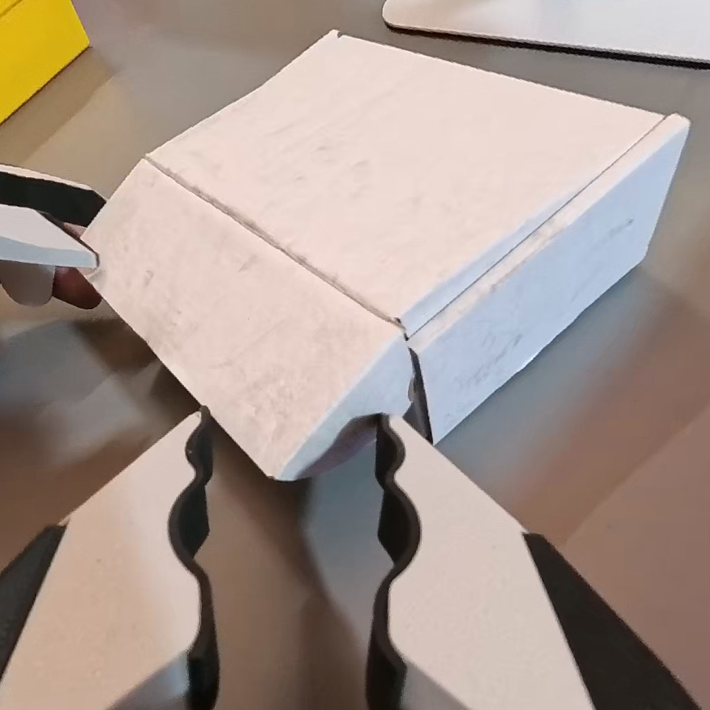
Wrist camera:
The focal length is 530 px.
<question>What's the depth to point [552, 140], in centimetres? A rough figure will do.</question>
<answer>Roughly 18 centimetres.</answer>
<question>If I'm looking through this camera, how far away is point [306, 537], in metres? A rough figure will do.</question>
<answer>Maybe 0.17 metres.</answer>
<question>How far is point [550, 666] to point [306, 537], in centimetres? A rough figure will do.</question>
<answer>It comes to 12 centimetres.</answer>
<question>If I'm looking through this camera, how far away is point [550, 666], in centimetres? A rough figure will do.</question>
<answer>About 7 centimetres.</answer>
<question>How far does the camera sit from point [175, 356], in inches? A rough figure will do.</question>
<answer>It's roughly 7 inches from the lens.</answer>
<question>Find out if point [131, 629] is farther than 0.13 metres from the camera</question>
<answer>no</answer>
